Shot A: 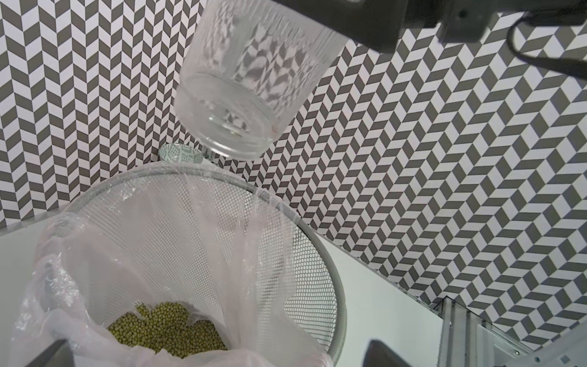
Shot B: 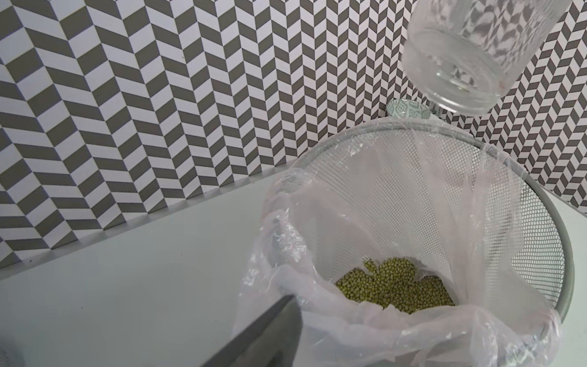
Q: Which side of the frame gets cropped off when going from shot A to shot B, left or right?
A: right
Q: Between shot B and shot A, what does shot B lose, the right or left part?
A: right
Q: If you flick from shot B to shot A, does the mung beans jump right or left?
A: left
